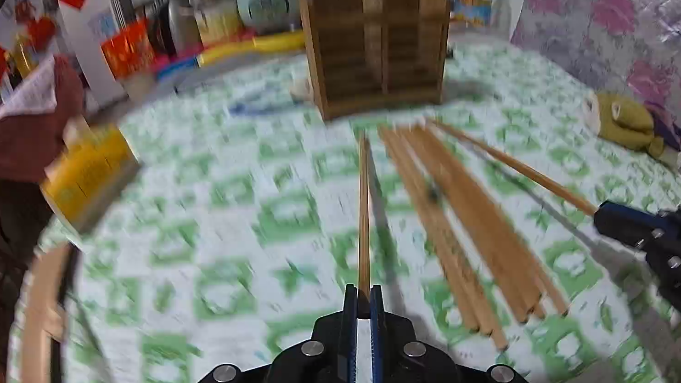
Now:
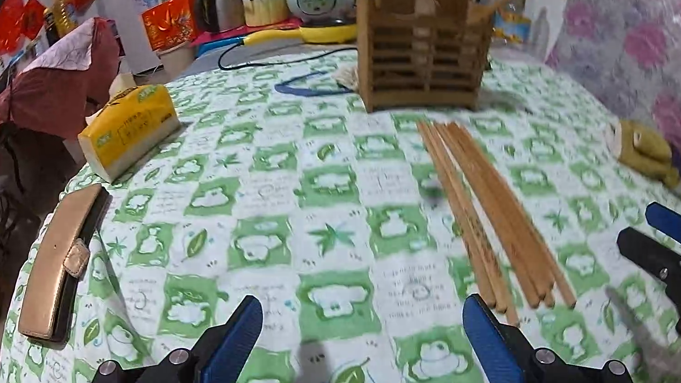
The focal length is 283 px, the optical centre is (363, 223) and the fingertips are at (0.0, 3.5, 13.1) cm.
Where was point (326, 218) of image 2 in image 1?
[287, 254]
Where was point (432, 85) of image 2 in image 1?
[391, 85]
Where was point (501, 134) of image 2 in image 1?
[471, 128]
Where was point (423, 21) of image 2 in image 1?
[373, 18]
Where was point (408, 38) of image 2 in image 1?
[358, 39]
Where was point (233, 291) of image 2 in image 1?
[205, 346]
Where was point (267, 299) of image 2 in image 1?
[237, 351]
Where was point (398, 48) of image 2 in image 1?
[349, 50]
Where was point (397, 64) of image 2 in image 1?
[350, 67]
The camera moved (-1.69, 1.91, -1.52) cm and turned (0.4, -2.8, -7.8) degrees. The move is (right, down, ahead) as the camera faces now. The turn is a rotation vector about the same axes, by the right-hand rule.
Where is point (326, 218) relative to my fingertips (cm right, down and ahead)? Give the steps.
Match in image 1: (287, 254)
Lens distortion: small
With the camera's turn undone = (287, 254) rotated by (-0.4, 2.8, 7.8) degrees = (298, 246)
Disparity in x = 298 - 326 = -28 px
Pixels from centre = 298 - 363 = -65 px
Depth = (focal length · move right - pixels from centre · move ahead) / disparity = (283 · (-1.69) - (-65) · (-1.52)) / (-28) = (-478.27 - 98.8) / (-28) = -577.07 / (-28) = 20.6 cm
Right of the camera = (x - centre x) · depth / focal length = (326 - 363) · 20.6 / 283 = -2.7 cm
Down from the camera = (y - centre y) · depth / focal length = (218 - 223) · 20.6 / 283 = -0.4 cm
Offset = (right, down, depth) - fingertips = (-2.7, -0.4, 20.6) - (0.0, 3.5, 13.1) = (-2.7, -3.9, 7.5) cm
Between the fingers? no
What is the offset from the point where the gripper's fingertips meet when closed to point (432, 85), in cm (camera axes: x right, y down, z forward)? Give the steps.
Match in image 1: (391, 85)
Lens distortion: too large to triangulate
Depth ≈ 29.3 cm
Right of the camera ≈ 8.0 cm
Down from the camera ≈ -16.0 cm
Offset = (right, down, depth) - fingertips = (8.0, -16.0, 29.3) - (0.0, 3.5, 13.1) = (8.0, -19.5, 16.2) cm
Between the fingers? no
